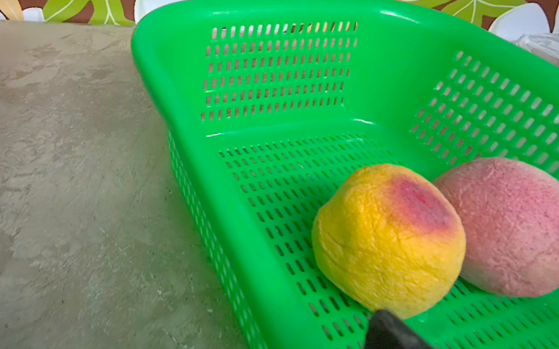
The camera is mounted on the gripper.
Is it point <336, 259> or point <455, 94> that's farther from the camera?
Point <455, 94>

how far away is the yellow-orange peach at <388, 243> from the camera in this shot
223 mm

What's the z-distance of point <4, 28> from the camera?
361 mm

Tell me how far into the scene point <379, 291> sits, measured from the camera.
233 mm

